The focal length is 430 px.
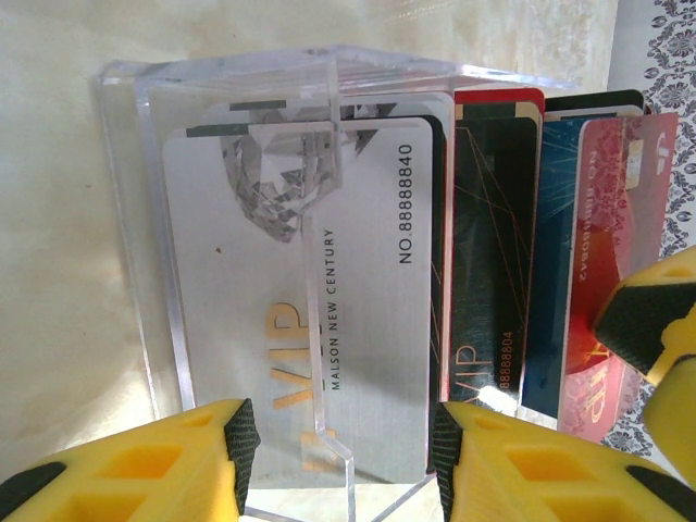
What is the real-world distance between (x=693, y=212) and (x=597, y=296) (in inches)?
22.46

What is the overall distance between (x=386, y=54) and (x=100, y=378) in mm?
141

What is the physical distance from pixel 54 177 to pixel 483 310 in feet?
0.325

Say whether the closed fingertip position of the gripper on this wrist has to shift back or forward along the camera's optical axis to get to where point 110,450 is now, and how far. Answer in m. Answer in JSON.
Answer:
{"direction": "back", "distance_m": 0.027}

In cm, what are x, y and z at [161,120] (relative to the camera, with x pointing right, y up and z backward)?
(-4.0, 3.2, -9.5)

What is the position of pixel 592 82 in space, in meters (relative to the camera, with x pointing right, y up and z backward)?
(0.273, 0.198, -0.460)

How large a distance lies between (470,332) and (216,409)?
0.209ft

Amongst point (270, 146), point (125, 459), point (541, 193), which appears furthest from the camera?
point (541, 193)

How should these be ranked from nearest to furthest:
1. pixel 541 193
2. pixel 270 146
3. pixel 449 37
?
pixel 270 146
pixel 541 193
pixel 449 37

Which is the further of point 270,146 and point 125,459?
point 270,146

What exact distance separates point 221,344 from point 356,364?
3.3 cm

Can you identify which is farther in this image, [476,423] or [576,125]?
[576,125]

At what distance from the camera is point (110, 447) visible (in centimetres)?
6.8

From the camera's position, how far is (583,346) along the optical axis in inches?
4.38

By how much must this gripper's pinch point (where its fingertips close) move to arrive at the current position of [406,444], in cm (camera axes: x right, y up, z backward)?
(1.5, -0.9, -0.9)

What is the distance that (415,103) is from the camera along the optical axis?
3.60 inches

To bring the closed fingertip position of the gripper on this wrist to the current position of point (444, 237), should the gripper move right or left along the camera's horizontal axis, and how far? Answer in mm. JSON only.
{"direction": "right", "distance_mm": 23}

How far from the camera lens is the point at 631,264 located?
4.51 inches

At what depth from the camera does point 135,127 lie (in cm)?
9.1

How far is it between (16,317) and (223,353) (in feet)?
0.137

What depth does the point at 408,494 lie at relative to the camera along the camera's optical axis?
0.727 feet

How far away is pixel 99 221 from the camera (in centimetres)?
8.8

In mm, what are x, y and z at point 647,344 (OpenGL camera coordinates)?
(69, -18, -96)

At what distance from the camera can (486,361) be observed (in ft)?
0.368

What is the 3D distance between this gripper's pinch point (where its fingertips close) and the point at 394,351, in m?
0.019

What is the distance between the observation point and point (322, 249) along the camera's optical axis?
0.094 meters

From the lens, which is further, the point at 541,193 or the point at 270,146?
the point at 541,193
